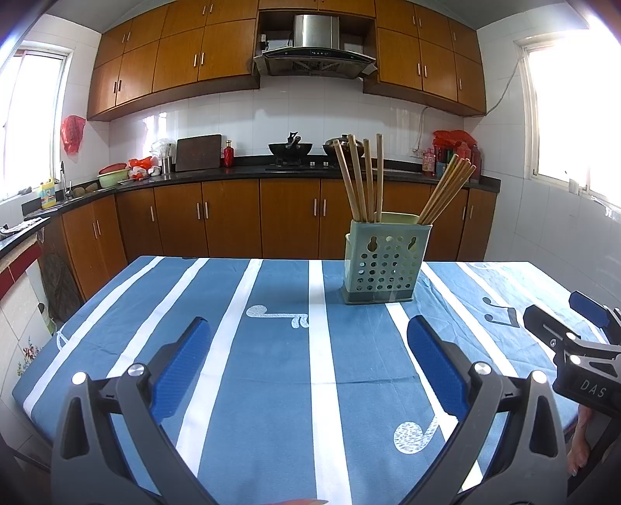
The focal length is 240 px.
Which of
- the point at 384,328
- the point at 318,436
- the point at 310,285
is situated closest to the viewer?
the point at 318,436

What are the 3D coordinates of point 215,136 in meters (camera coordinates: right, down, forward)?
(-0.799, -0.993, 1.731)

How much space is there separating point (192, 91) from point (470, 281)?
215.2cm

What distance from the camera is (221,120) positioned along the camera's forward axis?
171.7cm

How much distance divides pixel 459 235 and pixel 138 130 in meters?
3.045

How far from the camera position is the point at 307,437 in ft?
0.587

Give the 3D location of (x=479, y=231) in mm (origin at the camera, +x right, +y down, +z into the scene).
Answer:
(1458, -192, 1661)

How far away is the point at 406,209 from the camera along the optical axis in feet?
5.112

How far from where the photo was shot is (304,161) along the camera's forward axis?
165.0 cm

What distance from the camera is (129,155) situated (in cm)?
170.2

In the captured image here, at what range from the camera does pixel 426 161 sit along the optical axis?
6.186 feet

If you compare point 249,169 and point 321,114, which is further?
point 321,114

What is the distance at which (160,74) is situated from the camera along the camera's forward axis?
3.823 ft

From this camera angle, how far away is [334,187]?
4.809 feet

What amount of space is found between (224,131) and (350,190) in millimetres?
1903

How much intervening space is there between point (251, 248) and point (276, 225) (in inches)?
9.38

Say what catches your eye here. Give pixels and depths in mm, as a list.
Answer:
- counter (271, 389): 234 mm
